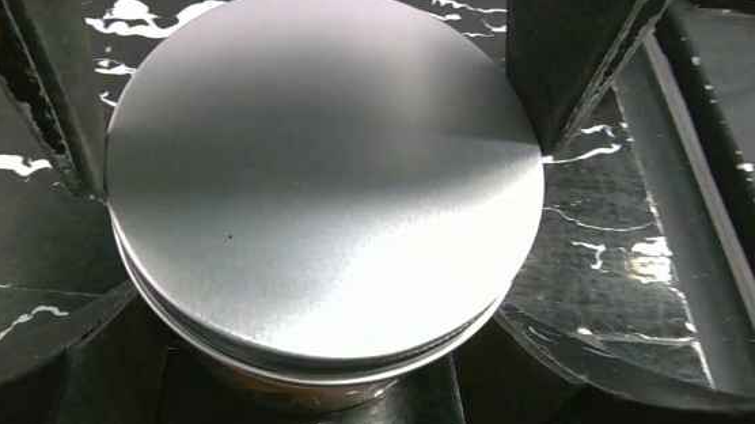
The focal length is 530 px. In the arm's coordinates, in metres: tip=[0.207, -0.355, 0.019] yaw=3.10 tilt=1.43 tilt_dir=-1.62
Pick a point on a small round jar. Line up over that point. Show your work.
Small round jar: at (325, 173)
Going straight down, the gripper lands at: (315, 288)
Error right in the picture ≈ -0.003 m
Error up in the picture ≈ -0.006 m, after correcting for the viewing angle (in raw pixels, the point is above the landing spot)
Picture right, in the arm's axes = (cos(yaw), sin(yaw)) = (cos(3.10), sin(3.10)) = (-0.999, 0.042)
Picture up, in the arm's axes = (-sin(yaw), cos(yaw)) = (-0.042, -0.999)
Move = error right × picture right + error up × picture up = -0.003 × (-0.999, 0.042) + (-0.006) × (-0.042, -0.999) = (0.003, 0.006) m
Target = tip + move = (0.207, -0.355) + (0.003, 0.006) = (0.210, -0.349) m
Length of the move = √(0.003² + 0.006²) = 0.007 m
Already lined up (within 0.02 m)? 0.007 < 0.02, so yes
